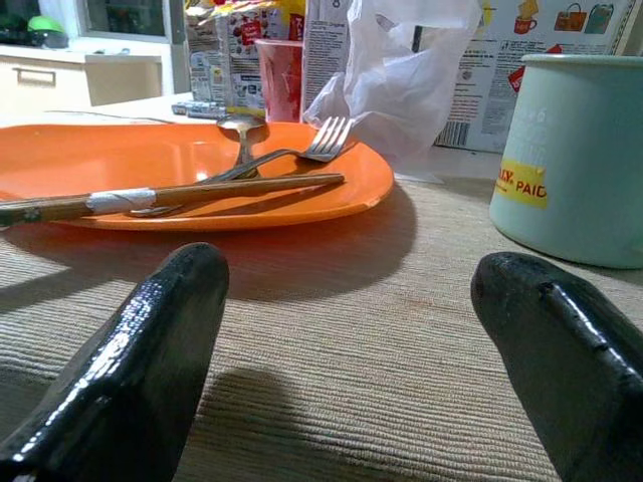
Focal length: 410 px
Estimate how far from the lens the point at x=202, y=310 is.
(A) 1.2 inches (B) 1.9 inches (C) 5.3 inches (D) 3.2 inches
(D)

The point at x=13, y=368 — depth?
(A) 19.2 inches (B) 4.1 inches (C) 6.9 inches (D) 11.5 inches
(B)

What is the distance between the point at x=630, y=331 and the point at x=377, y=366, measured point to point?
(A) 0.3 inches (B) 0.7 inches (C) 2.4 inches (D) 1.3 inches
(C)

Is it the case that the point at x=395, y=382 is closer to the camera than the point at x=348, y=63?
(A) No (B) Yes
(B)

